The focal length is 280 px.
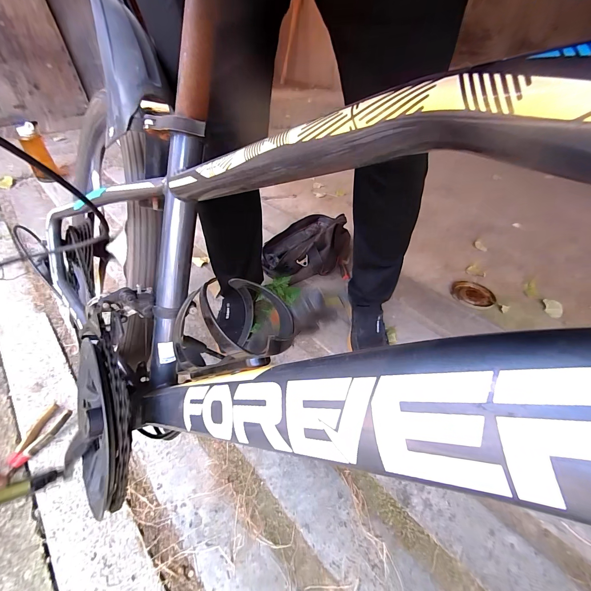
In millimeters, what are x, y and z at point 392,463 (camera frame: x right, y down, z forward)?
(38, 66, 110)

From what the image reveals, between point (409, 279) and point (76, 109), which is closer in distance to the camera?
point (409, 279)

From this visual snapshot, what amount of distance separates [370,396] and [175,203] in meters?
0.255

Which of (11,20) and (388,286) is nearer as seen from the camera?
(388,286)

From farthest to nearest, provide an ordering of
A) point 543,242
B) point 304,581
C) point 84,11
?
1. point 84,11
2. point 543,242
3. point 304,581

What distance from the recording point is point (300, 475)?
0.524m

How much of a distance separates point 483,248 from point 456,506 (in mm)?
922

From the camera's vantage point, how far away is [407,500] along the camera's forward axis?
1.622 ft

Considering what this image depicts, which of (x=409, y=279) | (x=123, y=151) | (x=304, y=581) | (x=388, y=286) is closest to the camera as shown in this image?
(x=123, y=151)

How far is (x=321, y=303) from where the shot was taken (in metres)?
0.308

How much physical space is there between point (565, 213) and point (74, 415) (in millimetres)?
1771

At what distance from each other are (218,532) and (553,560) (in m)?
0.524

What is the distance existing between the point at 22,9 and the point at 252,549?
2.648m

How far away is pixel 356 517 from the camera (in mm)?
475

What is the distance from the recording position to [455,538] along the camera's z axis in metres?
0.455

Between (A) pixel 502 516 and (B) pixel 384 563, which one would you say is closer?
(B) pixel 384 563

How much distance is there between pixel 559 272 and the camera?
100.9cm

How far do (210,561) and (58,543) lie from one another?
0.247 metres

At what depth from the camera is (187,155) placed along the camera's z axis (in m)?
0.271

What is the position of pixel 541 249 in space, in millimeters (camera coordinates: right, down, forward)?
(941, -176, 1080)

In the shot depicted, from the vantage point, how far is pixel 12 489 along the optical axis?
331mm

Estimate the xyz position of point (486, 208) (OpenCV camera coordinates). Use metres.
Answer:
(0.912, -0.417, 1.348)

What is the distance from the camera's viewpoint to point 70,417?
0.586 meters
